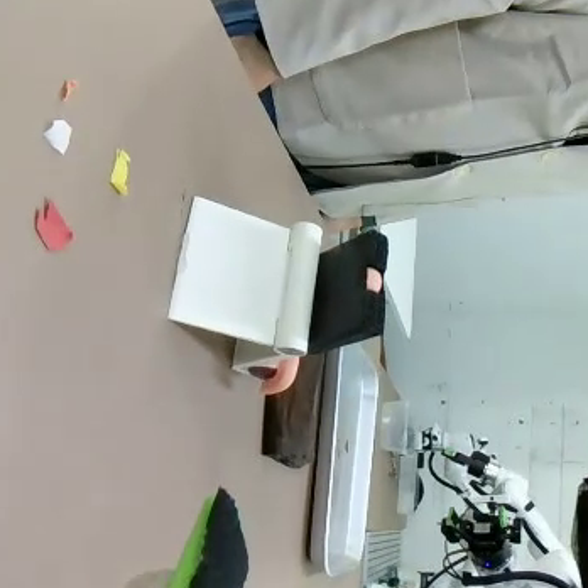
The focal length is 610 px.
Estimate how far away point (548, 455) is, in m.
3.64
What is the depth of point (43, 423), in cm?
29.6
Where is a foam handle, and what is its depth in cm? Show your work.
Location: (304, 235)
Endpoints: (289, 353), (307, 223)
Apparent size = sqrt((307 - 289)**2 + (353 - 223)**2) = 131 px
Real size ~ 10.9 cm
Distance = focal length * real size / apparent size = 610 * 10.9 / 131 = 50.8 cm
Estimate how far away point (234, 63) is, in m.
0.53
